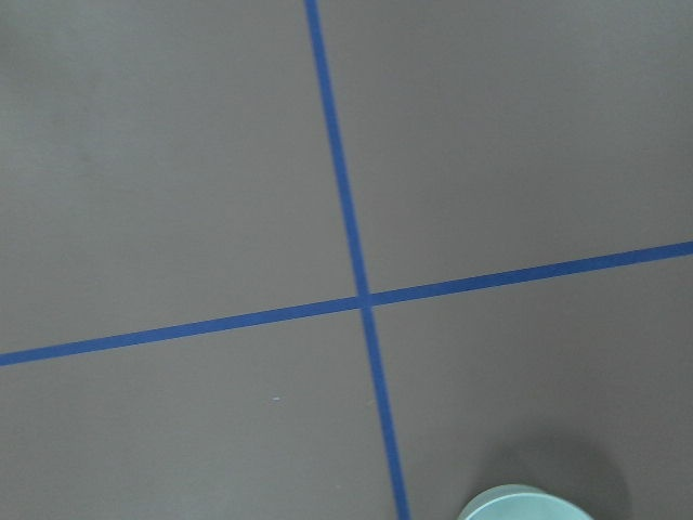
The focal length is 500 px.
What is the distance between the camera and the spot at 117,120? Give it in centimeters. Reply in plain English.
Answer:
Relative to the camera, the spot at 117,120 sits at a depth of 43.0 cm.
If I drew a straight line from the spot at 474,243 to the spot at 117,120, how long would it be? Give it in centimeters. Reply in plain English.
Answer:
The direct distance between the spot at 474,243 and the spot at 117,120 works out to 31.8 cm.
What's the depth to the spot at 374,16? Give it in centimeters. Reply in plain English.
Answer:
The scene depth at the spot at 374,16 is 41.3 cm.
